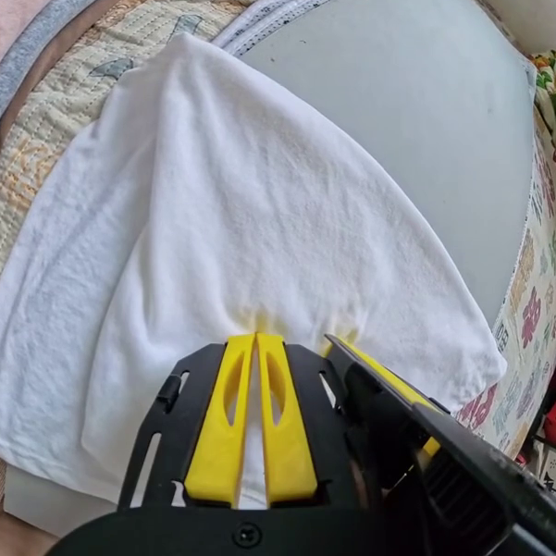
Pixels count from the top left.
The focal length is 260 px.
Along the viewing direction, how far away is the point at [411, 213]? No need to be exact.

19 cm

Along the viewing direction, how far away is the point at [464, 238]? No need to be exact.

24 cm

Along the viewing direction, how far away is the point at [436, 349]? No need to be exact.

22 cm

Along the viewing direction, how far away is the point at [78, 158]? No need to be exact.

13 cm

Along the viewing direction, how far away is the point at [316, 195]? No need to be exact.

16 cm

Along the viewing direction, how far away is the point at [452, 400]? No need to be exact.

24 cm

